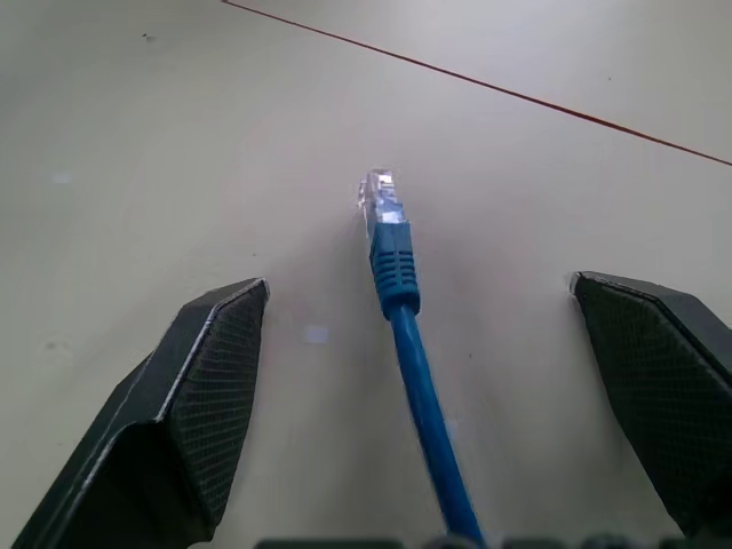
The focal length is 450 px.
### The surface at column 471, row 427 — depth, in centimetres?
approx. 8.9 centimetres

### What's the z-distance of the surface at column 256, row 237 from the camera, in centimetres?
approx. 12.1 centimetres

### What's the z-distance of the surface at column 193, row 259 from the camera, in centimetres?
approx. 11.8 centimetres

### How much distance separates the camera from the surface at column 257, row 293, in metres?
approx. 0.091 metres

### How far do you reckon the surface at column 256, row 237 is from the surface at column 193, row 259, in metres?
approx. 0.017 metres

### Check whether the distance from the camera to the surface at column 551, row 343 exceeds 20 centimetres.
nope

